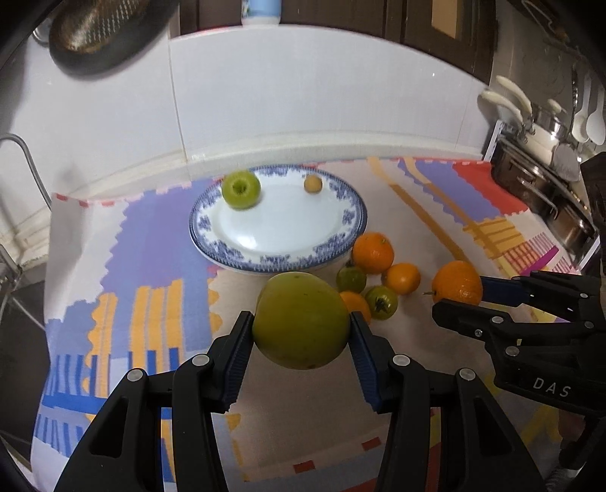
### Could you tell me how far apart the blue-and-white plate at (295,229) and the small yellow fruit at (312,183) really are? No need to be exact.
About 8 centimetres.

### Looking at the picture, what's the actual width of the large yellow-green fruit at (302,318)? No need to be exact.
About 4 centimetres.

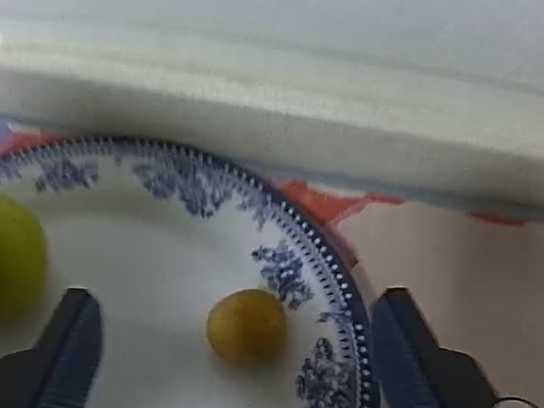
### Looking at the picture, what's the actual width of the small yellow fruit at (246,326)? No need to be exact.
About 3 centimetres.

